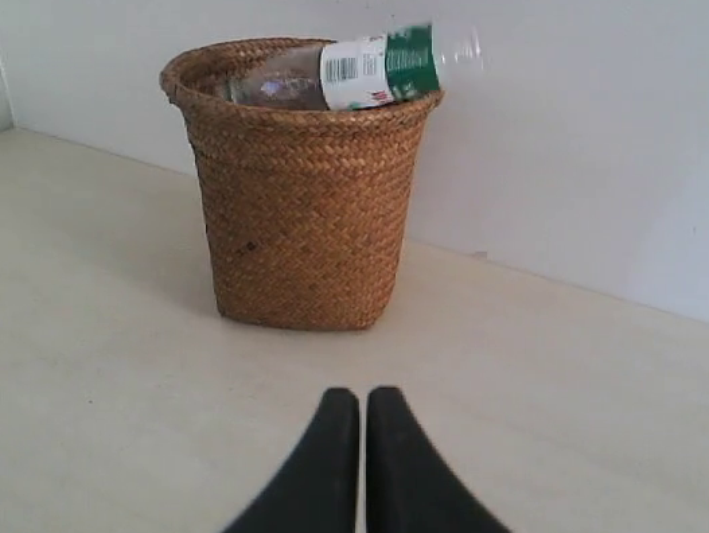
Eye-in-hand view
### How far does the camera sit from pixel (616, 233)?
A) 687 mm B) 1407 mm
A

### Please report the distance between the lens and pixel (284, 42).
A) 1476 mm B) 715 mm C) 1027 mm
B

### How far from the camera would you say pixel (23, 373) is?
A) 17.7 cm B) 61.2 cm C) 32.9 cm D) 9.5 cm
B

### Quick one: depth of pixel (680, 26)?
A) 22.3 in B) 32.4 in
A

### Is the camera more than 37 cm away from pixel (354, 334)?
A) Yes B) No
A

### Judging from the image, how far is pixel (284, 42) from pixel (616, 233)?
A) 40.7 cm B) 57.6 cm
A

